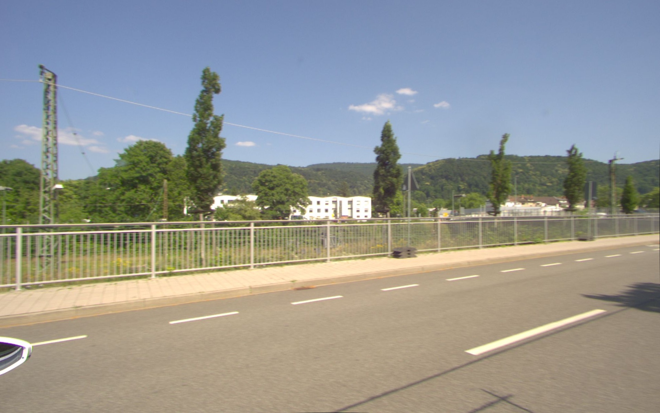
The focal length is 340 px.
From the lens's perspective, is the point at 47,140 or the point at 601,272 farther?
the point at 47,140

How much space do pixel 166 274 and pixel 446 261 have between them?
827 cm

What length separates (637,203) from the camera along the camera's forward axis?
23.4m

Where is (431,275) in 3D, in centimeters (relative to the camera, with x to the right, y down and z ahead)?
(268, 161, 897)

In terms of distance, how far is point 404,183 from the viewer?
1191 cm

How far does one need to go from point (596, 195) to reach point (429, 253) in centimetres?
1130

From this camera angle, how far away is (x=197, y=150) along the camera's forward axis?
10291mm

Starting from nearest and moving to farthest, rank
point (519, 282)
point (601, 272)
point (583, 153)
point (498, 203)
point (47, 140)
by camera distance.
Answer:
point (519, 282) < point (601, 272) < point (498, 203) < point (47, 140) < point (583, 153)

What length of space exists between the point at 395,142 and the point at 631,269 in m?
8.43

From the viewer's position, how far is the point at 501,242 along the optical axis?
49.2 feet

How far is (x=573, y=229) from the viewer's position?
1776 cm

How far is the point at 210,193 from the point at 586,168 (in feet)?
70.8

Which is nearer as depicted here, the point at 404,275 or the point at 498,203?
the point at 404,275

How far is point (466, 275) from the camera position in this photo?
882cm

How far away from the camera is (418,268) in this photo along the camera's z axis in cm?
960

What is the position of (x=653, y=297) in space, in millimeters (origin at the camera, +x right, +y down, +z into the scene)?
(5689, 1434, 5937)

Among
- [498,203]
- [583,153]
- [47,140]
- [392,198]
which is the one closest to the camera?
[392,198]

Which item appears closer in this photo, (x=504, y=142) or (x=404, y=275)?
(x=404, y=275)

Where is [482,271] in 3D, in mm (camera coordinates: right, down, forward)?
(4302, 1587, 9580)

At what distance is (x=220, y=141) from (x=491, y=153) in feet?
44.9

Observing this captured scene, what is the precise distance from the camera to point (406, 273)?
9.36 m

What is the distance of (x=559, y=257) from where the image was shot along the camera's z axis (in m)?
12.5

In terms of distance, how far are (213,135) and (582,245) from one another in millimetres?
16564
